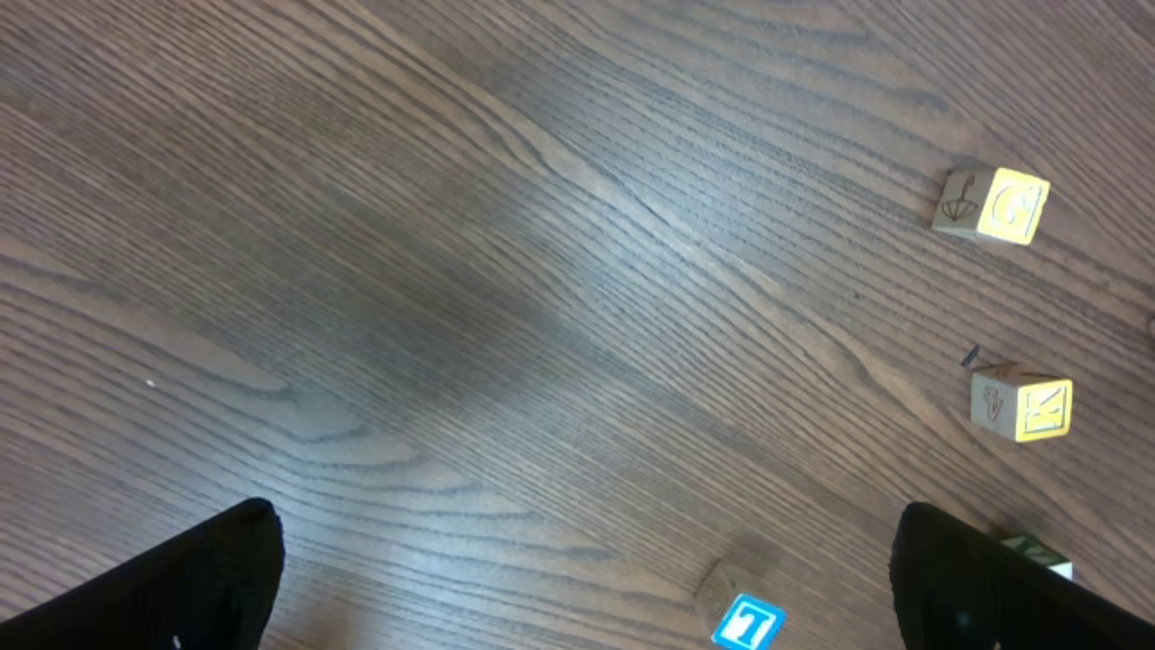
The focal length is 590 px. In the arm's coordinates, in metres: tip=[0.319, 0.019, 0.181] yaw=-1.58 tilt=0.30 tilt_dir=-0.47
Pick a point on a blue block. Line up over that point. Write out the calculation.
Blue block: at (751, 622)
Spot straight below the gripper: (523, 323)
Gap right in the image: about 0.113 m
Gap up in the image: about -0.150 m
Image right, in the arm's axes = (cos(yaw), sin(yaw)) = (cos(-1.58), sin(-1.58)) = (-0.009, -1.000)
Image up, in the arm's axes = (-sin(yaw), cos(yaw)) = (1.000, -0.009)
Move = gap right * image right + gap up * image up = 0.113 * (-0.009, -1.000) + (-0.150) * (1.000, -0.009) = (-0.151, -0.112) m
New position = tip + move = (0.319, 0.019) + (-0.151, -0.112) = (0.168, -0.093) m
Length of the move = sqrt((-0.151)^2 + (-0.112)^2) = 0.188 m
Lined up before moving (within 0.02 m)? 0.188 >= 0.02, so no
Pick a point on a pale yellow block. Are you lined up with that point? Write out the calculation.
Pale yellow block: at (1020, 399)
Spot straight below the gripper: (523, 323)
Gap right in the image: about 0.245 m
Gap up in the image: about -0.036 m
Image right, in the arm's axes = (cos(yaw), sin(yaw)) = (cos(-1.58), sin(-1.58)) = (-0.009, -1.000)
Image up, in the arm's axes = (-sin(yaw), cos(yaw)) = (1.000, -0.009)
Move = gap right * image right + gap up * image up = 0.245 * (-0.009, -1.000) + (-0.036) * (1.000, -0.009) = (-0.038, -0.245) m
New position = tip + move = (0.319, 0.019) + (-0.038, -0.245) = (0.281, -0.226) m
Length of the move = sqrt((-0.038)^2 + (-0.245)^2) = 0.248 m
Lined up (within 0.02 m)? 0.248 >= 0.02, so no
